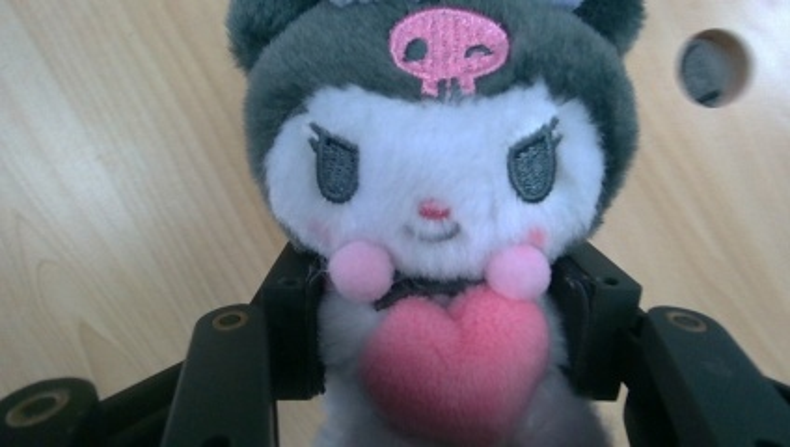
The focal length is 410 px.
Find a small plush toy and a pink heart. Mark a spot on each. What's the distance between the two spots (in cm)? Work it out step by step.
Small plush toy: at (440, 114), depth ≈ 6.9 cm
Pink heart: at (453, 360), depth ≈ 6.8 cm
Difference across the image ≈ 4.2 cm
Depth difference = 6.9 − 6.8 = 0.1 cm
Distance = √(difference across the image² + depth difference²) = √(4.2² + 0.1²) = 4.2 cm
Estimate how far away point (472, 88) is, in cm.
6.9
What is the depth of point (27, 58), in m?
0.229
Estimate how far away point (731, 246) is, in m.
0.259
